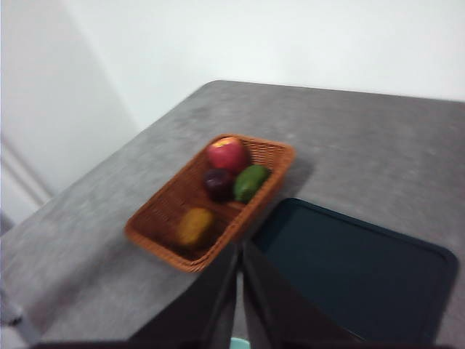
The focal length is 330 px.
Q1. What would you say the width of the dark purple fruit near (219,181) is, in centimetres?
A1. 5.1 centimetres, roughly.

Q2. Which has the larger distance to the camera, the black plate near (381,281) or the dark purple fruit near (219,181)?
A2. I think the dark purple fruit.

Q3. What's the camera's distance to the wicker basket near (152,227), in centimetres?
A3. Around 57.8 centimetres.

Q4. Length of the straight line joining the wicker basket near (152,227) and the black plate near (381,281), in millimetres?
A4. roughly 371 millimetres

